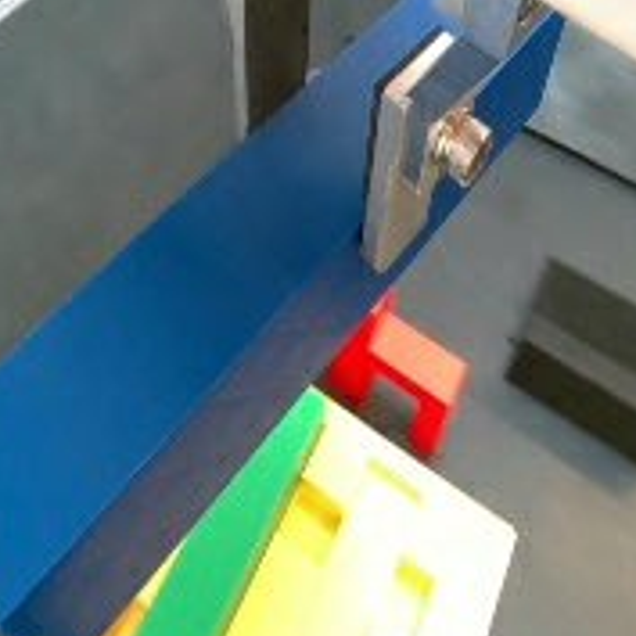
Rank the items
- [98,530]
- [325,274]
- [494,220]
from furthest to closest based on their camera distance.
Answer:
[494,220] → [325,274] → [98,530]

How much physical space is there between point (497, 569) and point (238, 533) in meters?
0.161

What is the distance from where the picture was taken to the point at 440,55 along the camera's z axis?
128mm

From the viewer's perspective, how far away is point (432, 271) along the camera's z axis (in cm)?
52.5

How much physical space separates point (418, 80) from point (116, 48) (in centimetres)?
40.3

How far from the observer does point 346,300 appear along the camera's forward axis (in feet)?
0.557

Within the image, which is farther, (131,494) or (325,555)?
(325,555)

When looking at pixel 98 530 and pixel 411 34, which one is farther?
pixel 411 34

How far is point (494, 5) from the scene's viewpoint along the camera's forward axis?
11.3 centimetres

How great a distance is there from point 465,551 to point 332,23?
46.8cm

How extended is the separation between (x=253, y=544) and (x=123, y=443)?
218 mm

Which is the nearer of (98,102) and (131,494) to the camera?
(131,494)

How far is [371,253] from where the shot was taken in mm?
154

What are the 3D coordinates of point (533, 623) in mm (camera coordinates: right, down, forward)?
(147, 157, 397)

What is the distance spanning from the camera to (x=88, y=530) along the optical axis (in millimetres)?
117

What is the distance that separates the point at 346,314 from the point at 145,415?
70 mm

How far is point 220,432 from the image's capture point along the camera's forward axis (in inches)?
5.69

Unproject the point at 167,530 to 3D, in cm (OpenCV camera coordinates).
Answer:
(-3.9, 4.1, 14.6)

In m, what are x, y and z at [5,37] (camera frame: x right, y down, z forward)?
(-0.231, -0.156, 0.396)

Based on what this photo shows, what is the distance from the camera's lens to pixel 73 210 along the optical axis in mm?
431

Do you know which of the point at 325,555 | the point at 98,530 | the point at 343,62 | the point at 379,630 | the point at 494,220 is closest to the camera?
the point at 98,530

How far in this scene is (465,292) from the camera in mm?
516

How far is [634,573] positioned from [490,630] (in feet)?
0.370
